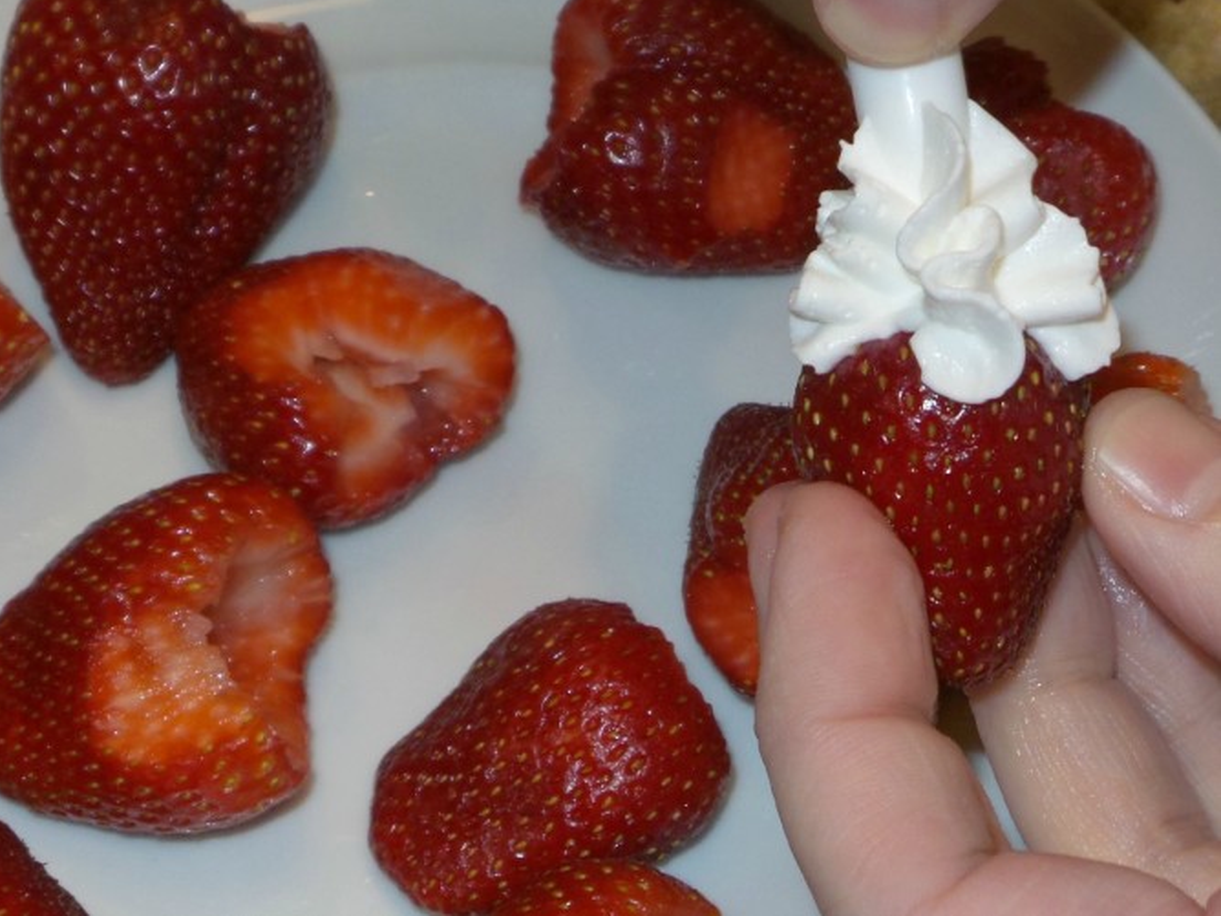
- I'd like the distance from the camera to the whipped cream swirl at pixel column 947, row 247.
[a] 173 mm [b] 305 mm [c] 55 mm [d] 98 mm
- b
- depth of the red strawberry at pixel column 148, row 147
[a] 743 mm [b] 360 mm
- b
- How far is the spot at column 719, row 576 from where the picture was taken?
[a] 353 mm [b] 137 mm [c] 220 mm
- a
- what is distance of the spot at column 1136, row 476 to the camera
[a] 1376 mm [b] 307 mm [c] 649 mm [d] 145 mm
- b
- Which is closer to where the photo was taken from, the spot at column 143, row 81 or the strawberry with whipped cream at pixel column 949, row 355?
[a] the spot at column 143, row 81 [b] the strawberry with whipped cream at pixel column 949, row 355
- b
